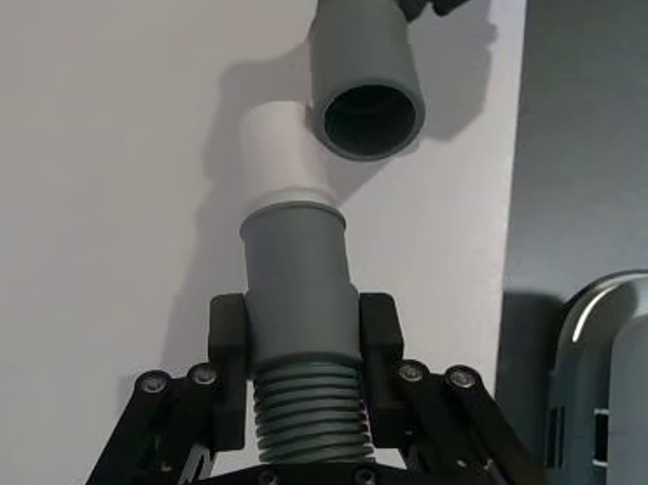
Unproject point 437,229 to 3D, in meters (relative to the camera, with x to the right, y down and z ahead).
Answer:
(0.050, -0.006, 0.312)

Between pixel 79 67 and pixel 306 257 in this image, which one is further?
pixel 79 67

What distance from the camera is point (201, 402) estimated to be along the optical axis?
151 millimetres

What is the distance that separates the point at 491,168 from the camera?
319 mm

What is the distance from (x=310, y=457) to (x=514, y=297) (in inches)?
38.94

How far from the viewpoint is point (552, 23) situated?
4.083ft

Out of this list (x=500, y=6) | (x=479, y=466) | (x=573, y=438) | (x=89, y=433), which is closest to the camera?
(x=479, y=466)

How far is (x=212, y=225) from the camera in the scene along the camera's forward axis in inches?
12.14

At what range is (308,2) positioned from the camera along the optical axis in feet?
1.140

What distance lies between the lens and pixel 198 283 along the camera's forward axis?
29.8cm

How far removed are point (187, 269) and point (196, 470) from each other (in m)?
0.162

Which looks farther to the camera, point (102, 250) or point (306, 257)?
point (102, 250)

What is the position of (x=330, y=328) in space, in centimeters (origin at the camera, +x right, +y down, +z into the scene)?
(0.1, 2.1, 16.6)

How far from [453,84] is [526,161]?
88.0 cm

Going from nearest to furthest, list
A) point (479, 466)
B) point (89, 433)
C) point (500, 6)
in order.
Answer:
1. point (479, 466)
2. point (89, 433)
3. point (500, 6)

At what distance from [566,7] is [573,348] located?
64.0 cm

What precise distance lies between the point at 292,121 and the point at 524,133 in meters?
1.053

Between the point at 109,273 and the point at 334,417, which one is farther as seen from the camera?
the point at 109,273

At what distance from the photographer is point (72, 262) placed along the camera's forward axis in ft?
0.973

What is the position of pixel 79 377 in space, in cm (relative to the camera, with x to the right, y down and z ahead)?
(-10.1, 5.6, 27.8)

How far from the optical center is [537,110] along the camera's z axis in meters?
1.192

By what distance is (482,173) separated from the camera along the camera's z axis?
318mm
